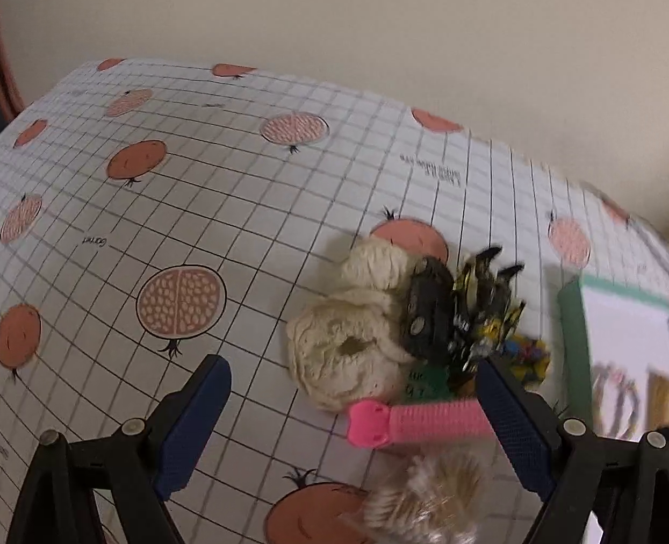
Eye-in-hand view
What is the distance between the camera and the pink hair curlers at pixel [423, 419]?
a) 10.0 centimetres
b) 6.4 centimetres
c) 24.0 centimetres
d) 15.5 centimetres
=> d
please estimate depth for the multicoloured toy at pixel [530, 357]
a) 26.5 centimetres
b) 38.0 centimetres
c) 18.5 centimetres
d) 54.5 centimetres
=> c
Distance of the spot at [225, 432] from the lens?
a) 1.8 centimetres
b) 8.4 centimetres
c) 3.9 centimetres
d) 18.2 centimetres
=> d
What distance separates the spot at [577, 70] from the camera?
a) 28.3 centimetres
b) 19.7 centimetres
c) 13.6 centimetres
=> a
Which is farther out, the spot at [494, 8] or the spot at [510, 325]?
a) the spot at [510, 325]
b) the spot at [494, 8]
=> b
